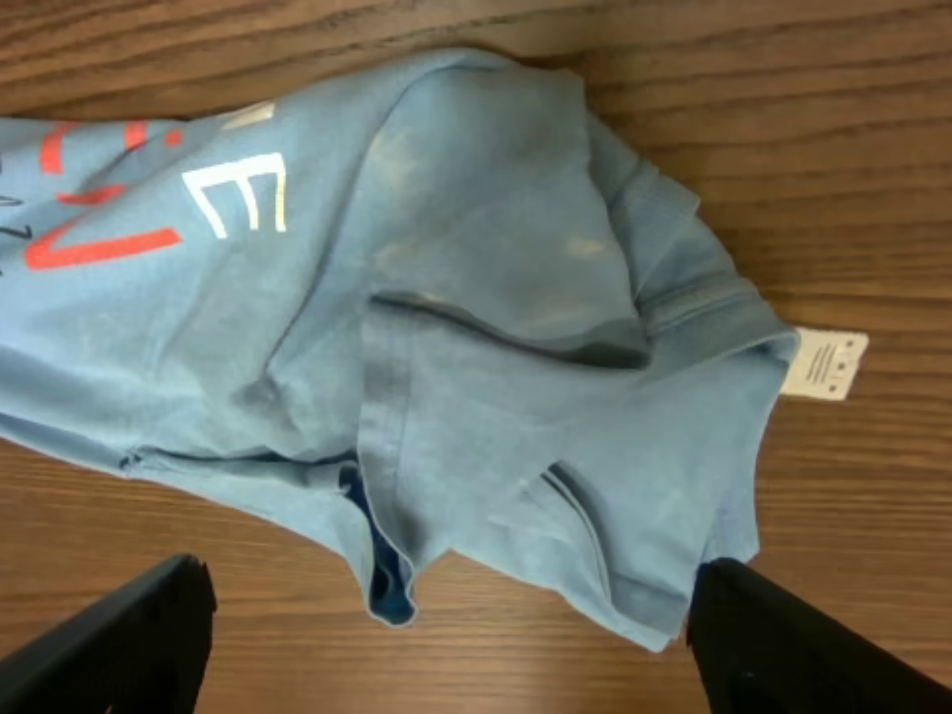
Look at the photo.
1. How much does the wrist need to advance for the fingertips to be even with the light blue garment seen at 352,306, in metres? Answer in a sentence.
Depth-wise, along the approach, the light blue garment lies in front of the fingers by 0.127 metres.
2. Tell me how far the end effector's fingertips are from the small white paper tag seen at 828,357. Measure in metres. Answer in a sentence.
The straight-line distance between the gripper tips and the small white paper tag seen at 828,357 is 0.183 metres.
3. lateral delta fingertips to the light blue garment
Measure in metres. Answer in a sentence.
For the fingers to line up with the light blue garment, the hand should shift 0.033 metres to the left.
